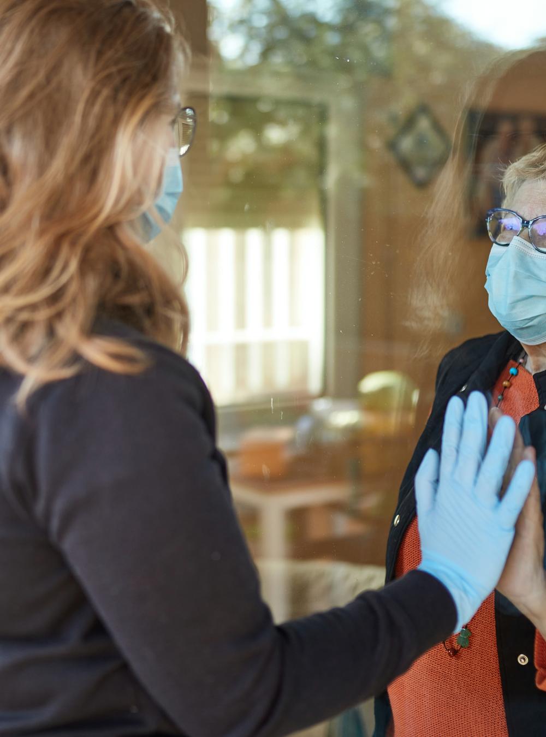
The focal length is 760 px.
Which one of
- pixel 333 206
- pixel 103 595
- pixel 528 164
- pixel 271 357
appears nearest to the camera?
pixel 103 595

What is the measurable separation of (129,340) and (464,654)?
880 millimetres

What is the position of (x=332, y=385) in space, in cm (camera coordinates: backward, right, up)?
(-306, 24, -7)

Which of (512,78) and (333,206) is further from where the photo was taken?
(333,206)

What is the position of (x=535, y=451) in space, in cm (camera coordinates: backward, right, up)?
(-113, 39, -12)

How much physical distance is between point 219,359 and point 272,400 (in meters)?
0.43

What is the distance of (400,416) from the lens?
2.35 meters

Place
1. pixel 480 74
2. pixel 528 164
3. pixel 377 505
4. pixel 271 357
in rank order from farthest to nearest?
pixel 271 357, pixel 377 505, pixel 480 74, pixel 528 164

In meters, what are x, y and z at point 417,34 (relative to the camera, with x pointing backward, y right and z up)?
(-3.08, 0.58, 1.35)

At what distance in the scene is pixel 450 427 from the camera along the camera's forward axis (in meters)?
1.01

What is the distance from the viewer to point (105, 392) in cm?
65

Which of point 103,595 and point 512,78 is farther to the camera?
point 512,78

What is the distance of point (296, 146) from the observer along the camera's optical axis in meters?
3.43

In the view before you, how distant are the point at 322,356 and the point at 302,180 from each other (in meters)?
0.85

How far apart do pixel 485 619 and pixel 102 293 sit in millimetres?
866

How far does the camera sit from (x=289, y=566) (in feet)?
7.99

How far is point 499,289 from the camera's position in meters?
1.25

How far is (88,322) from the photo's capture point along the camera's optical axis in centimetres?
69

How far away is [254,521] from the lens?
2.76 metres

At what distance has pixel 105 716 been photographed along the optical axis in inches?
28.7

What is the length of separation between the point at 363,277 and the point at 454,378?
1.31 ft

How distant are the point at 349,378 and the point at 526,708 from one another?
76.6 inches

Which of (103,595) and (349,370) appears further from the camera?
(349,370)
